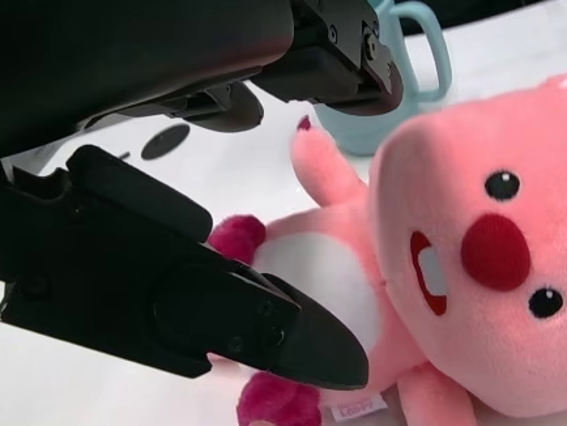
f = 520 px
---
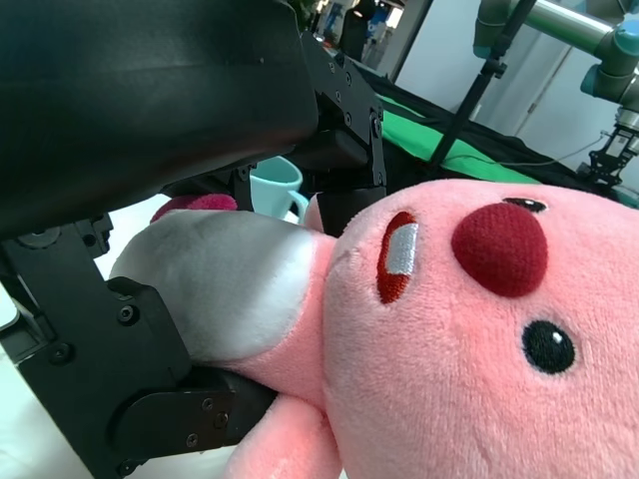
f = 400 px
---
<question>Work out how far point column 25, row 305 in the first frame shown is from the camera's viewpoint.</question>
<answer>Approximately 82 millimetres</answer>
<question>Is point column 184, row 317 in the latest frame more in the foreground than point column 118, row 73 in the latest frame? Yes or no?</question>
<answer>No</answer>
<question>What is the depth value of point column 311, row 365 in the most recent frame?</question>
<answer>Approximately 97 millimetres</answer>
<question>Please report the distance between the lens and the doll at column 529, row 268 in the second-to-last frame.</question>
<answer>Approximately 140 millimetres</answer>
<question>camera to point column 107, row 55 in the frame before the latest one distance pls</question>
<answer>Approximately 66 millimetres</answer>
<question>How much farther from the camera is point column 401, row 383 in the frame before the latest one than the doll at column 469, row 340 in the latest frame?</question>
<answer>127 millimetres</answer>
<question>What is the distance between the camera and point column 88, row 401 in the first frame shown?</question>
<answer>Approximately 303 millimetres</answer>
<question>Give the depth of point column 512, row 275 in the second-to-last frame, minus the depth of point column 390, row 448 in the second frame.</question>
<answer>62 millimetres</answer>
